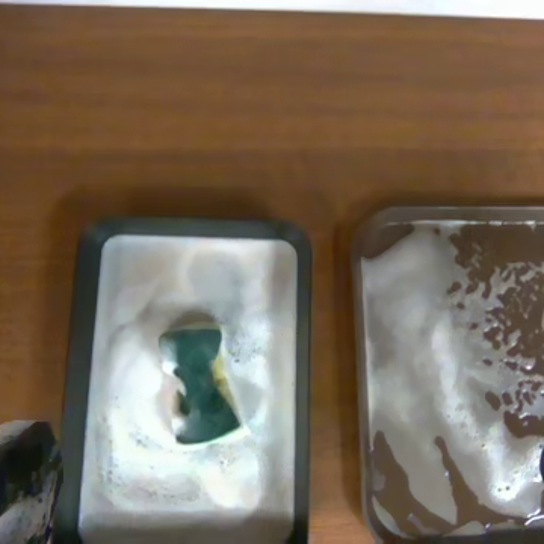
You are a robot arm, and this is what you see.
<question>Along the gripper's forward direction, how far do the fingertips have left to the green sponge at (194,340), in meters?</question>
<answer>0.255 m.</answer>
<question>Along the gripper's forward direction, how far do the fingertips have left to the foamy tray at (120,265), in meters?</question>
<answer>0.313 m.</answer>
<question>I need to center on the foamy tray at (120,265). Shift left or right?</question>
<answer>The foamy tray at (120,265)? left.</answer>
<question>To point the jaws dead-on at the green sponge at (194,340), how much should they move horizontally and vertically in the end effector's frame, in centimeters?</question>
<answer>Move 8.8 cm left and 14.7 cm down.</answer>
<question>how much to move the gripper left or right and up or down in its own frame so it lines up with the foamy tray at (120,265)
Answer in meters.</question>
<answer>You'd move 0.160 m left and 0.108 m down.</answer>
